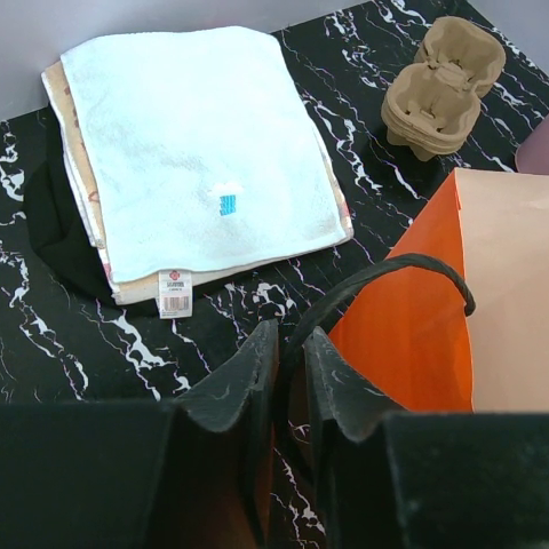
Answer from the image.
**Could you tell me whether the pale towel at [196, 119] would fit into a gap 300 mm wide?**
Yes.

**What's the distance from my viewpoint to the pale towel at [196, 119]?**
Roughly 45.9 cm.

